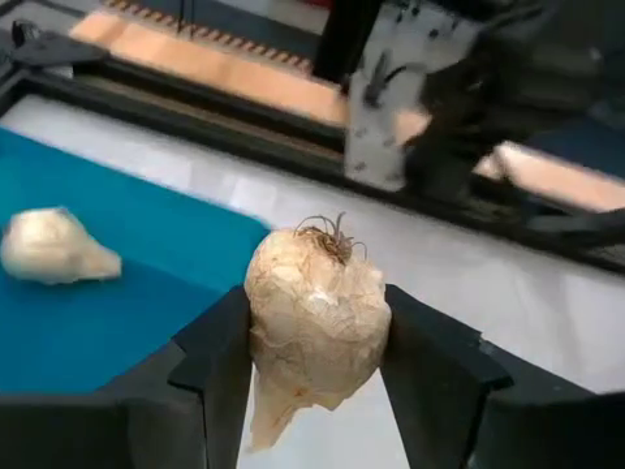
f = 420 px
how far is the garlic bulb at column 314, row 317 from the spot at column 486, row 137 in real life Approximately 11.6 inches.
Which is closer to the camera if you compare the spot at column 99, row 71 and the garlic bulb at column 314, row 317? The garlic bulb at column 314, row 317.
Estimate depth: the spot at column 508, row 42. Approximately 10.9 inches.
